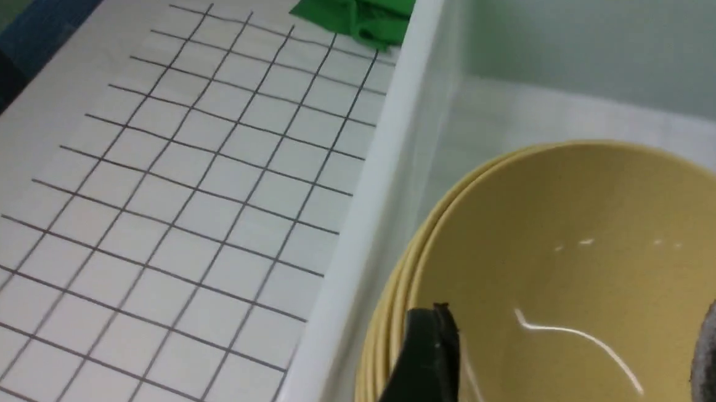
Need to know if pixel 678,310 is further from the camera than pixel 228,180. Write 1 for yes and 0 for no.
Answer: 0
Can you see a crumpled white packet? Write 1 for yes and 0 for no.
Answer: 0
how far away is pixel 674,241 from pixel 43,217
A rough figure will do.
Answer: About 0.47 m
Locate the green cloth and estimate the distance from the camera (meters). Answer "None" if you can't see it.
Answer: 362,8, 0.61 m
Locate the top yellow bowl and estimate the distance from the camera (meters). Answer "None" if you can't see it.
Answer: 589,242, 0.30 m
